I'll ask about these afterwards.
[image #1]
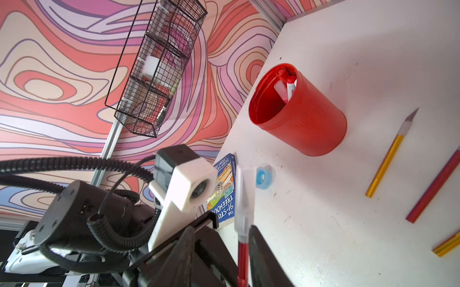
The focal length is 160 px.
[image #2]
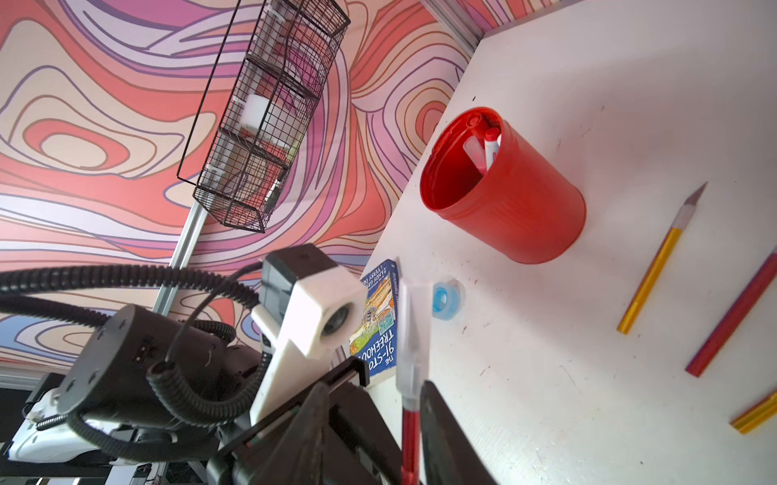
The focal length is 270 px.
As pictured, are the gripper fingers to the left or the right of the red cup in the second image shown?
left

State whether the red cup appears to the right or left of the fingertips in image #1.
right

